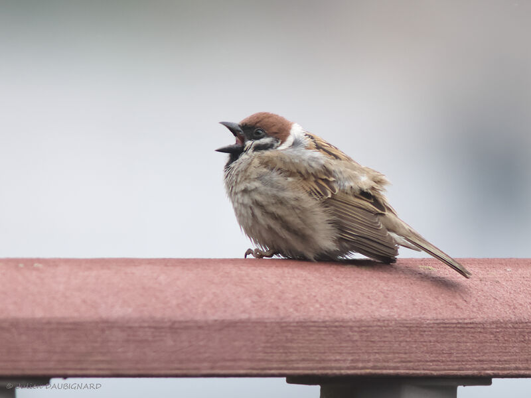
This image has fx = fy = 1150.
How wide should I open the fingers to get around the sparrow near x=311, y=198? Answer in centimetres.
5.3

